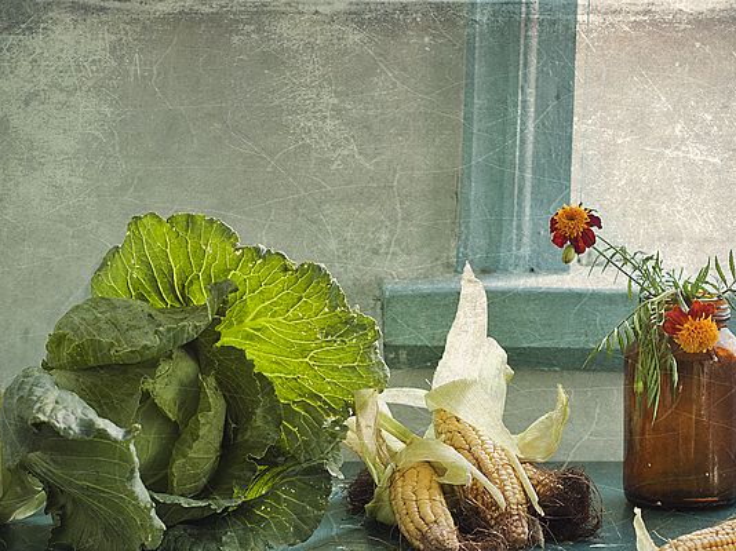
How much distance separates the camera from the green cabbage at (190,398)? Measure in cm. Roughly 139 centimetres.
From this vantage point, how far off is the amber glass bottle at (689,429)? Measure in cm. Roughly 156 centimetres.
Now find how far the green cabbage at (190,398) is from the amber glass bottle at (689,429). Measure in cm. roughly 43 centimetres
